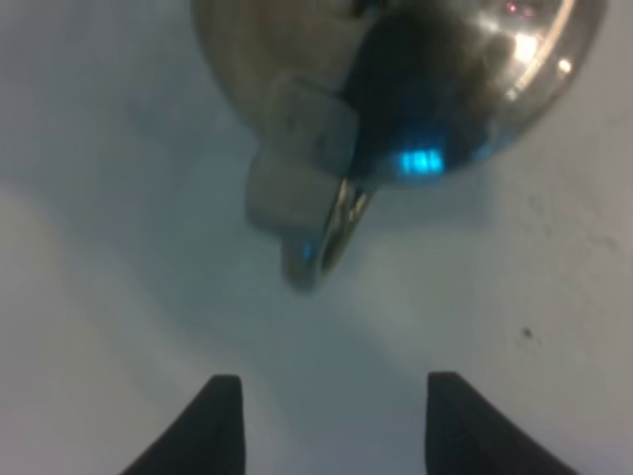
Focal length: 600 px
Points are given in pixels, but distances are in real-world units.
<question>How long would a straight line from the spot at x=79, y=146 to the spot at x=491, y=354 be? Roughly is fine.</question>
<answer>approx. 202mm</answer>
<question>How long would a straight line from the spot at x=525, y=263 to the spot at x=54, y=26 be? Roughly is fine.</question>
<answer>approx. 222mm</answer>
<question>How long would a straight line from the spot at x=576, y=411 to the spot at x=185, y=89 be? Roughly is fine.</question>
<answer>approx. 204mm</answer>
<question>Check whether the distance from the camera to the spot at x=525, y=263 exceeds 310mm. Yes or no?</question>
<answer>no</answer>
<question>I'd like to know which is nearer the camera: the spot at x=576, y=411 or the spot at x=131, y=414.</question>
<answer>the spot at x=576, y=411</answer>
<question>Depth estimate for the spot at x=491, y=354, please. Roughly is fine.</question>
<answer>approx. 242mm</answer>
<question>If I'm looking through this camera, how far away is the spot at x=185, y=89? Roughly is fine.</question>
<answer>approx. 252mm</answer>
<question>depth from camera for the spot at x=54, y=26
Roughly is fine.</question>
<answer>approx. 266mm</answer>
